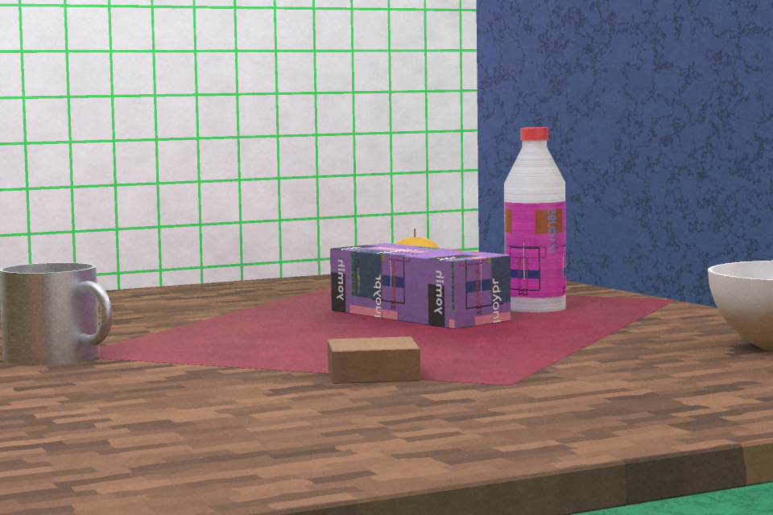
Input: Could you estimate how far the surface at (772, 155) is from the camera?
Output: Approx. 5.24 metres
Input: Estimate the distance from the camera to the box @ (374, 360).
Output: Approx. 1.28 metres
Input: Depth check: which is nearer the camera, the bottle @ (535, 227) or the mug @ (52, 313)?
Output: The mug
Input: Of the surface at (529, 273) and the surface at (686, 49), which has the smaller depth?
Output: The surface at (529, 273)
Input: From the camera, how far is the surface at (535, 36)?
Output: Approx. 6.13 metres
